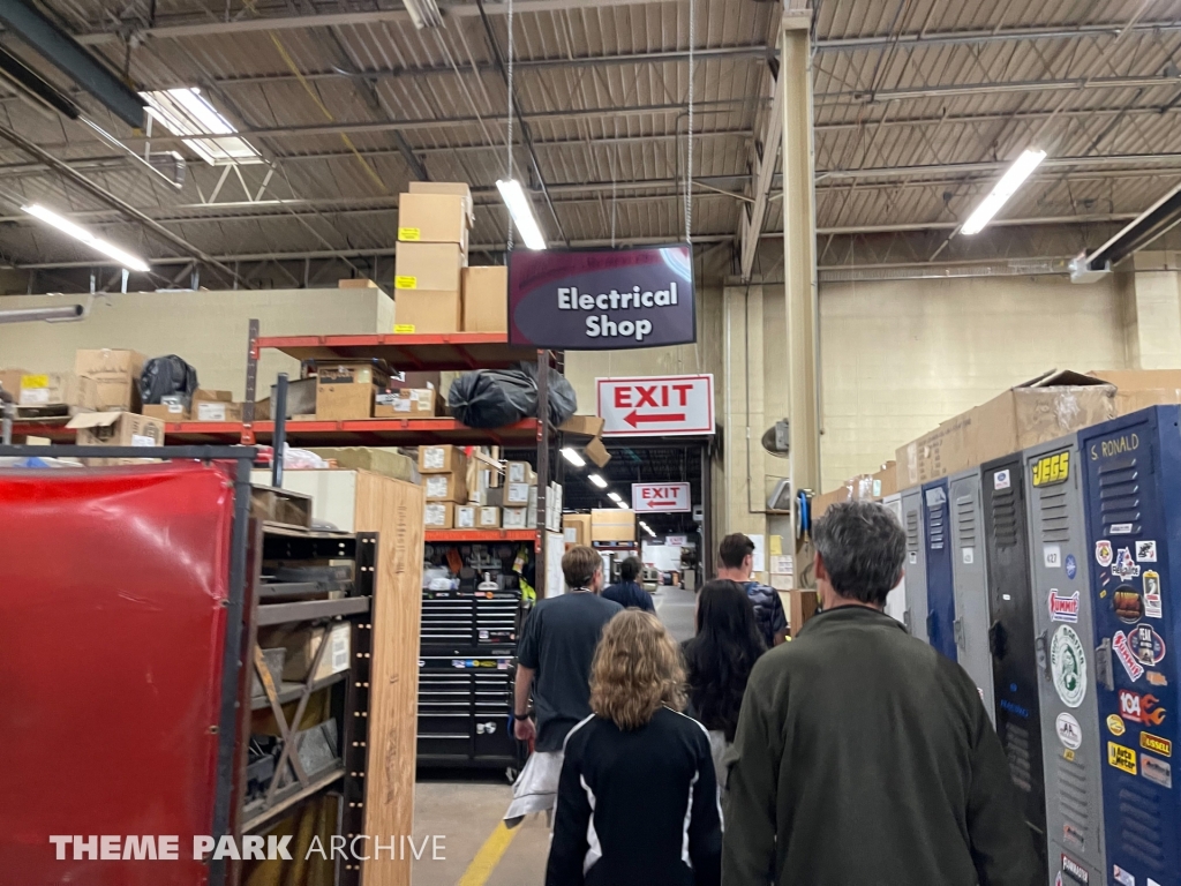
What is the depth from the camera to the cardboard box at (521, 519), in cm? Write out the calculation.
Edge pixels: (501, 519), (536, 519)
Actual span parallel to the image plane: about 28.1 cm
Span in the image = 536 - 501 = 35 px
Focal length: about 800 px
Depth = focal length * actual span / span in the image = 800 * 28.1 / 35 = 642.3 cm
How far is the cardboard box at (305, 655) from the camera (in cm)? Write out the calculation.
Edge pixels: (264, 654), (350, 643)
Actual span parallel to the image plane: about 26.5 cm
Span in the image = sqrt((350 - 264)^2 + (654 - 643)^2) = 87 px
Depth = focal length * actual span / span in the image = 800 * 26.5 / 87 = 243.7 cm
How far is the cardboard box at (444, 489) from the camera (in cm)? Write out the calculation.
Edge pixels: (424, 488), (466, 488)
Actual span parallel to the image plane: about 34.3 cm
Span in the image = 466 - 424 = 42 px
Depth = focal length * actual span / span in the image = 800 * 34.3 / 42 = 653.3 cm
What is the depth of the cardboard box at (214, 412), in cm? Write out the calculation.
Edge pixels: (192, 410), (242, 411)
Actual span parallel to the image plane: about 39.3 cm
Span in the image = sqrt((242 - 192)^2 + (411 - 410)^2) = 50 px
Depth = focal length * actual span / span in the image = 800 * 39.3 / 50 = 628.8 cm
